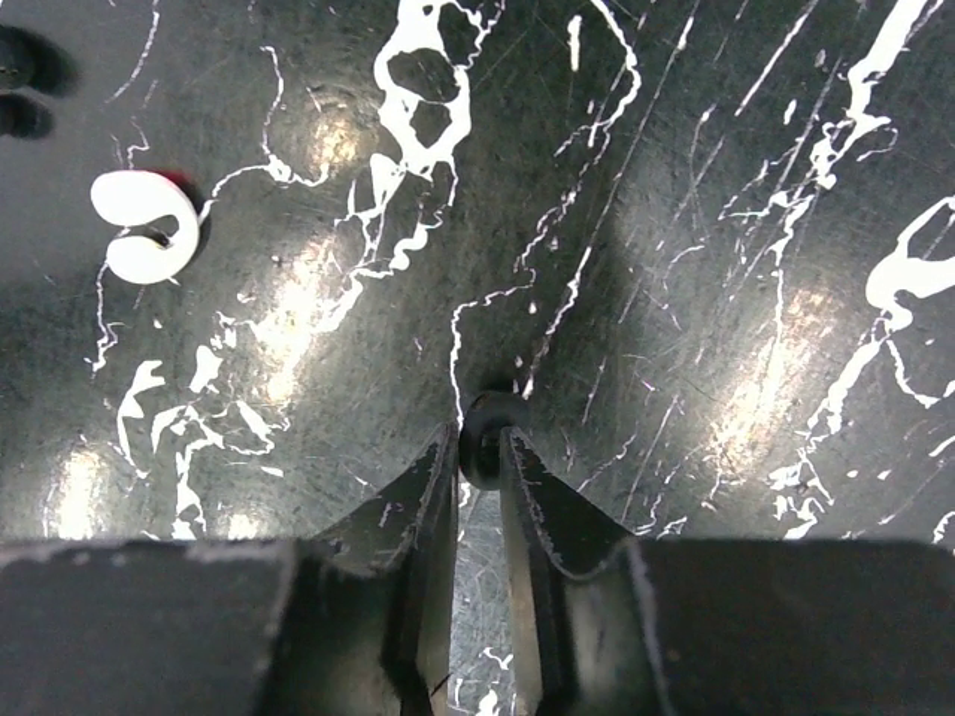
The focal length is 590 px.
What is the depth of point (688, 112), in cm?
13.5
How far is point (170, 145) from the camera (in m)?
0.147
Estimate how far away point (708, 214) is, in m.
0.142
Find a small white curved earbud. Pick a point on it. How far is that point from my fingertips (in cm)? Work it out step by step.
Where the fingertips would meet: pixel (476, 440), depth ≈ 14.9 cm
Small white curved earbud: pixel (130, 197), depth ≈ 14.4 cm
Forward = object depth − fingertip depth = 14.4 − 14.9 = -0.5 cm
Right of the fingertips ≈ -8.6 cm
Down from the fingertips ≈ -6.1 cm
Straight-line distance = √(forward² + right² + down²) = √((-0.5)² + (-8.6)² + (-6.1)²) = 10.6 cm
